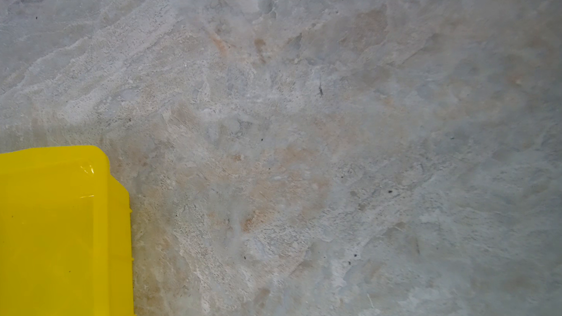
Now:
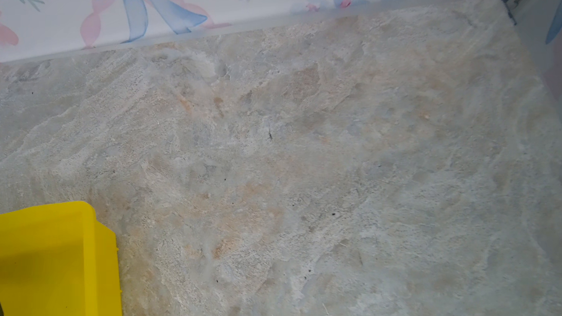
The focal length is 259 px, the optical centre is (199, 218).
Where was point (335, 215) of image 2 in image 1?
[391, 193]
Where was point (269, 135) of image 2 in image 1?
[320, 90]
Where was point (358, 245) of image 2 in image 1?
[417, 231]
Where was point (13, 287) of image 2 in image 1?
[10, 244]
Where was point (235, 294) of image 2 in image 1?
[265, 274]
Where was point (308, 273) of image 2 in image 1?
[353, 257]
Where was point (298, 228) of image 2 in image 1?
[346, 205]
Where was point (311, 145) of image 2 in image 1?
[369, 106]
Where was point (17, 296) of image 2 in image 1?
[14, 254]
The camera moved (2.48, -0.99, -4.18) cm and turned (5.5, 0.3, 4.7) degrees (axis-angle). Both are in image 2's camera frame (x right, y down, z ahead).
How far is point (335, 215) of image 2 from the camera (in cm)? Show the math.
Match in image 1: (391, 193)
Lens distortion: small
With the camera's turn undone = (391, 193) rotated by (-5.5, -0.3, -4.7) degrees = (386, 203)
Parallax in x = 386 - 335 = 51 px
Pixels from centre = 386 - 199 = 187 px
Depth = (focal length * move right - pixels from centre * move ahead) / parallax = (259 * 2.48 - 187 * (-4.18)) / 51 = (642.32 - (-781.66)) / 51 = 1423.98 / 51 = 27.9 cm
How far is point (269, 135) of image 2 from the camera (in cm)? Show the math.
Match in image 1: (320, 90)
Lens distortion: small, but non-square pixels can throw off triangulation
Depth ~ 31.1 cm
